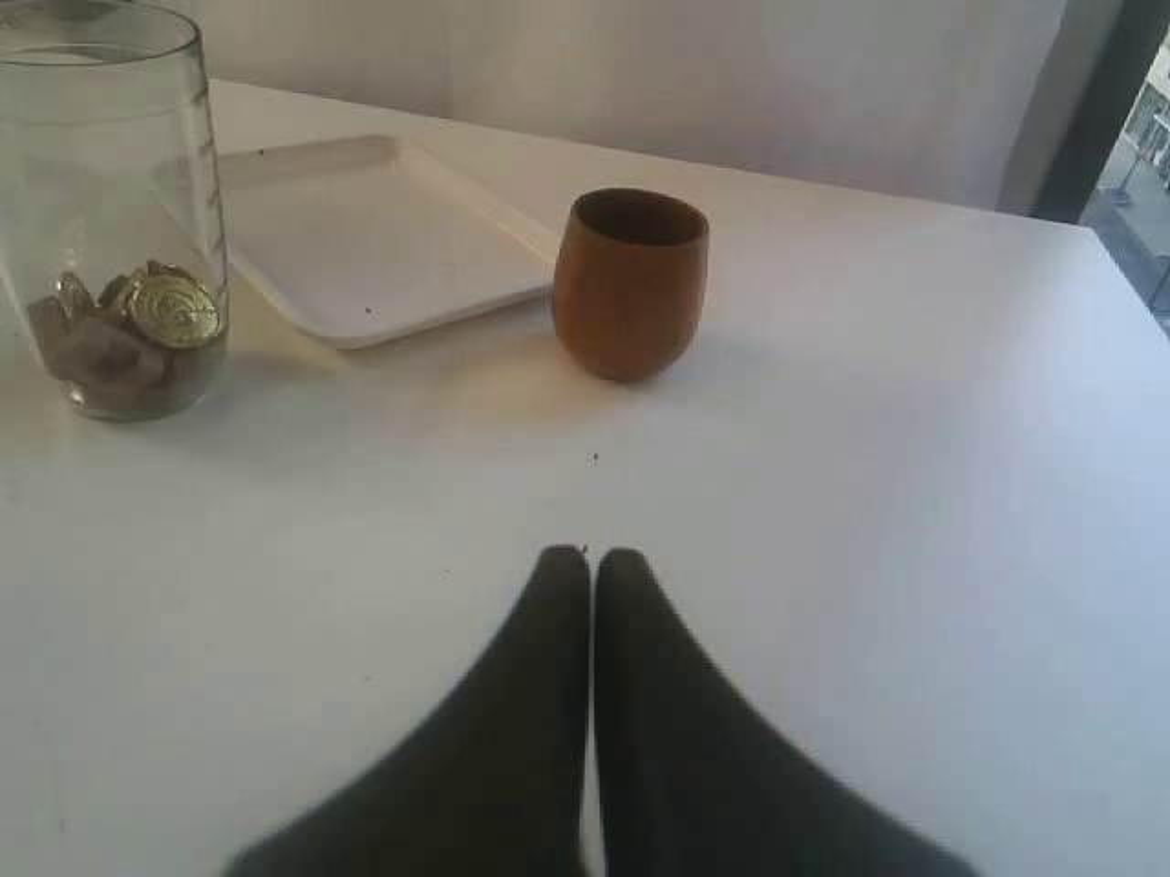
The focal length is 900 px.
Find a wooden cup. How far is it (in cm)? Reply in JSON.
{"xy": [631, 282], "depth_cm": 40.1}
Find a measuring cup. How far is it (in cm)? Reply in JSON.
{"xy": [108, 201], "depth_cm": 32.1}
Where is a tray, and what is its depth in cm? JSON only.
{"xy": [357, 227], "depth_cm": 54.8}
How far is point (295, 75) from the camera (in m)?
0.74
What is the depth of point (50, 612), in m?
0.30
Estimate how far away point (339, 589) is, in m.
0.32
